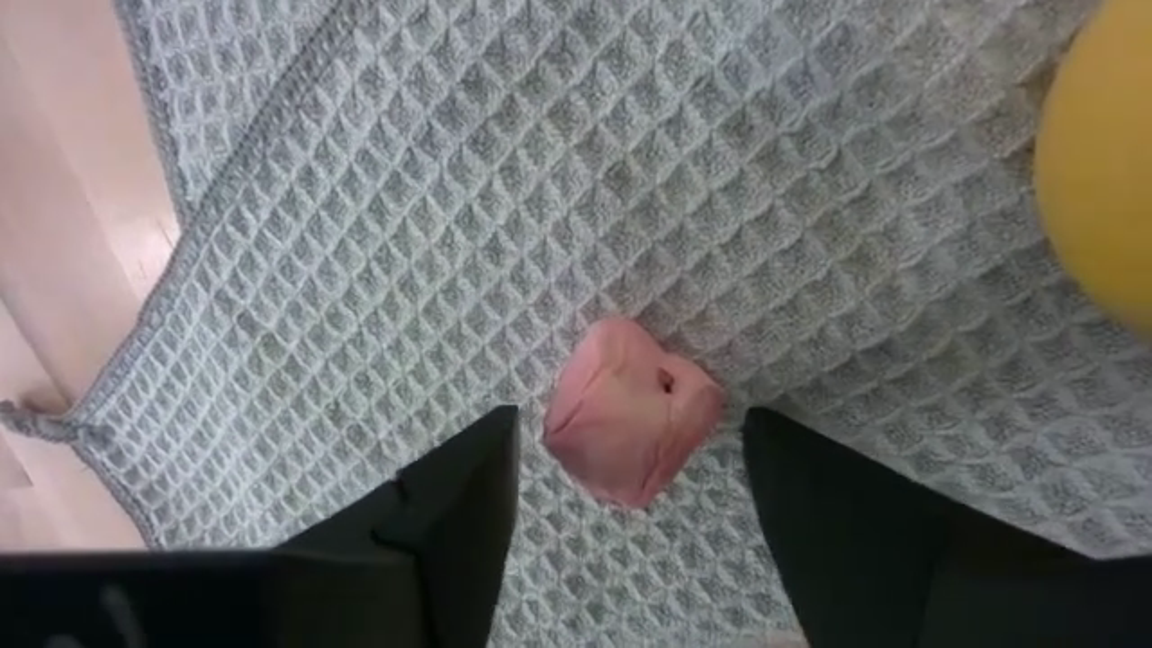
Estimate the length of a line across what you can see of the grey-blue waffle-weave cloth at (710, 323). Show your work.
Physical span ~ 19.6 cm
Edges: (139, 323), (1109, 323)
Span in pixels = 1109 - 139 = 970 px
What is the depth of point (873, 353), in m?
0.10
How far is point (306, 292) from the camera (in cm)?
12.6
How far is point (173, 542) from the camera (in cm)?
17.0
